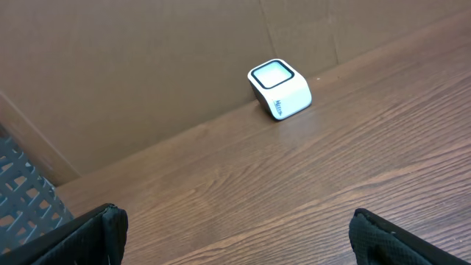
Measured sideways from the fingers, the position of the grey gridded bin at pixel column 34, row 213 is 238mm to the left.
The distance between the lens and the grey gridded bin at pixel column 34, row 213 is 279mm.
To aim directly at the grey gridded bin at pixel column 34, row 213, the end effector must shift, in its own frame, down.
